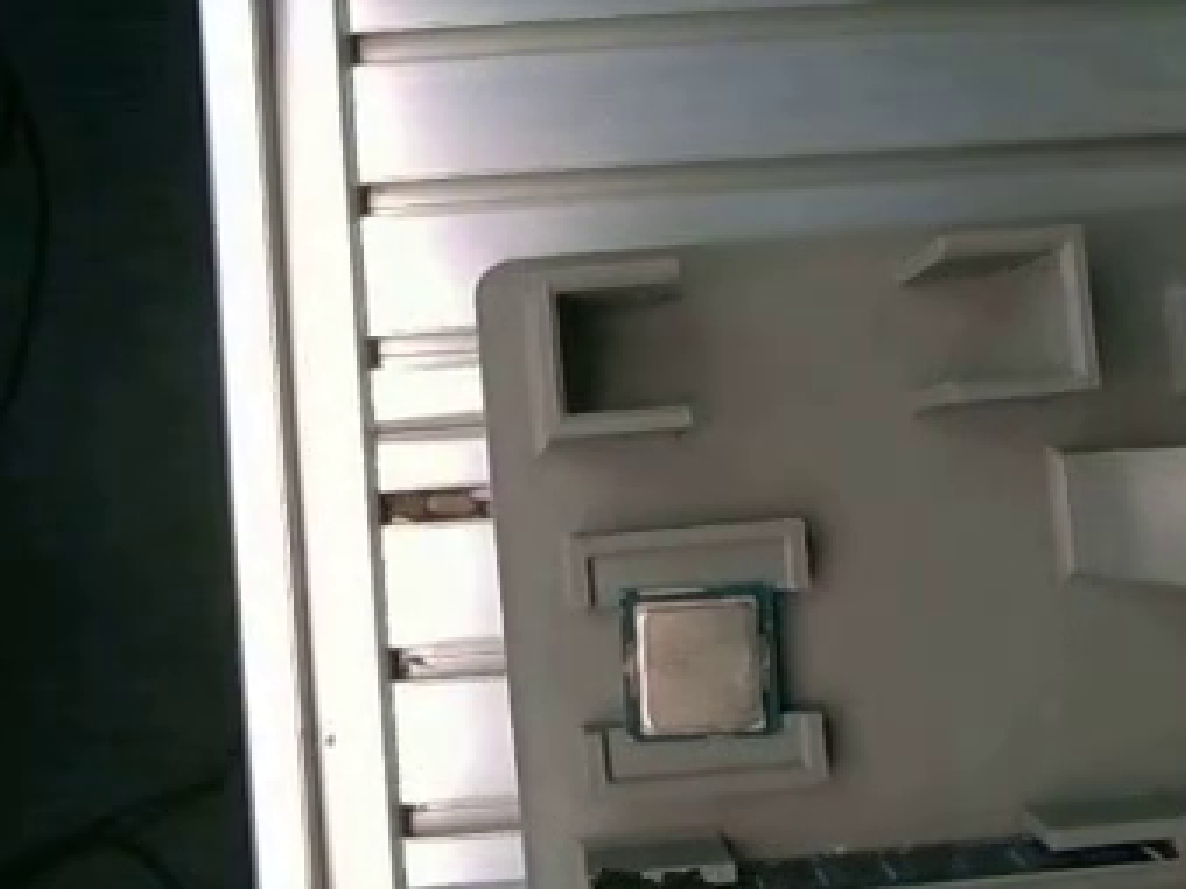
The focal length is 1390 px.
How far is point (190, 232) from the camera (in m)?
1.20
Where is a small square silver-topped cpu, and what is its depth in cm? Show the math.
Pixel: (704, 670)
Endpoints: (627, 665), (771, 665)
Size in pixels = 771 − 627 = 144 px
Physical size ≈ 3.5 cm
Distance = focal length × physical size ÷ size in pixels = 1390 × 3.5 ÷ 144 = 33.8 cm
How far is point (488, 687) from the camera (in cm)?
35.4
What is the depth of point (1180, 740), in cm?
35.0
